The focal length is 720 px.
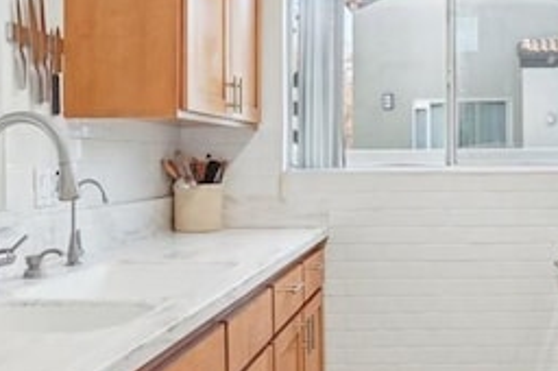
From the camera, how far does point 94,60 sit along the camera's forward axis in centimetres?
250

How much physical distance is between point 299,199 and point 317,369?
0.79 m

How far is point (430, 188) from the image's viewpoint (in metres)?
3.37

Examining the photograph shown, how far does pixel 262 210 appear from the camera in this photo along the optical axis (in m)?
3.53

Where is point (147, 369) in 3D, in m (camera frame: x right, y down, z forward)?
(-0.22, 0.33, 1.40)

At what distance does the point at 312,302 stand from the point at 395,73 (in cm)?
122

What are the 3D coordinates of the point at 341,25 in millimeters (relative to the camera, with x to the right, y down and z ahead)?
(318, -801, 3621)

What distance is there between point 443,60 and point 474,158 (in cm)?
51

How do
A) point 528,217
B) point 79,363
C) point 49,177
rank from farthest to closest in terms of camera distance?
point 528,217 → point 49,177 → point 79,363

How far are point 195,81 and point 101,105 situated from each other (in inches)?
12.0

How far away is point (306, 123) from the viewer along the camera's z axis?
3630 mm

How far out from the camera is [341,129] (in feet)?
11.9

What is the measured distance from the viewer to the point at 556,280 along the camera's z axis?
127 inches

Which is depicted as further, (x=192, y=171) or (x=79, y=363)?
(x=192, y=171)

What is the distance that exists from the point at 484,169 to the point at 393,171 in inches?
17.4

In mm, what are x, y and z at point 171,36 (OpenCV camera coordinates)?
(-329, -483, 2456)

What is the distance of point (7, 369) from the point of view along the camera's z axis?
1189mm

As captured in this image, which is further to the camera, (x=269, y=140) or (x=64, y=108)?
(x=269, y=140)

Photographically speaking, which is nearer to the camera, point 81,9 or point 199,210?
point 81,9

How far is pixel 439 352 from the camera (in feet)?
11.0

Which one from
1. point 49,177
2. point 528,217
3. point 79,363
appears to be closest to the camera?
point 79,363

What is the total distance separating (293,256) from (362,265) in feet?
3.12

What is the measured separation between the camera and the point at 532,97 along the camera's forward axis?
11.3 feet
